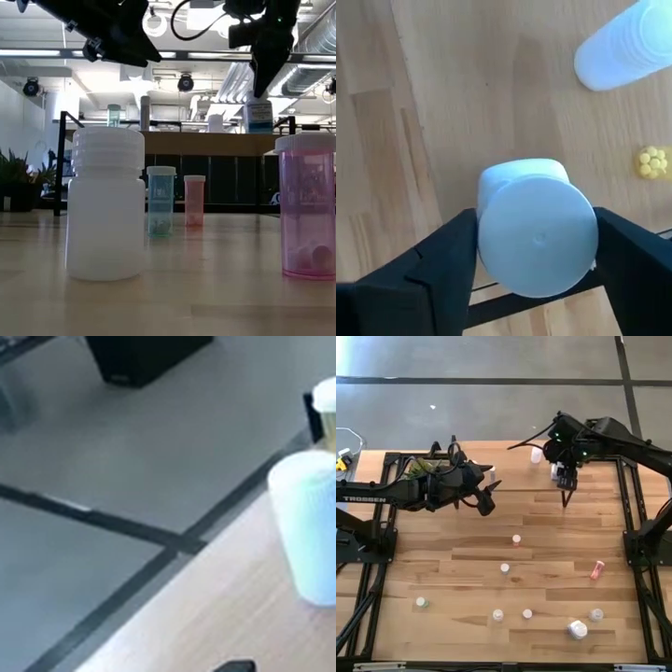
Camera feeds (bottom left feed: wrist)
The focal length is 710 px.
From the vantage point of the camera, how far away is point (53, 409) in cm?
340.4

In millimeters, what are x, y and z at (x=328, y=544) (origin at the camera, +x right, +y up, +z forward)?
(65, -16, 283)

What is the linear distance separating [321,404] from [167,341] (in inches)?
121.25

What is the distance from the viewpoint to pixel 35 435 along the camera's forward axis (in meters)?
3.231

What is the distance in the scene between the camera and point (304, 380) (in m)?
2.897

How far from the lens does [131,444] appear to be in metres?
2.885

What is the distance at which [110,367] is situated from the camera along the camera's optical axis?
3.394 meters

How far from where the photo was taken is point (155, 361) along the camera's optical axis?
3.323 m

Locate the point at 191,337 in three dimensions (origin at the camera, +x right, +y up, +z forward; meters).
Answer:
(0.125, 0.763, 3.421)

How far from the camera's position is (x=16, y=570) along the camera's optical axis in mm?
2385

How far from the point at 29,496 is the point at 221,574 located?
2501mm

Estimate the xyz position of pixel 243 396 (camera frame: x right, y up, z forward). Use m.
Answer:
(0.315, 0.438, 2.948)

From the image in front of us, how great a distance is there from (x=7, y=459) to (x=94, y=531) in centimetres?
83.3

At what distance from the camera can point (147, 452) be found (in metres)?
2.792

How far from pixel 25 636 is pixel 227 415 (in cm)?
120.9

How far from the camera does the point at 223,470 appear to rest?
8.196 ft
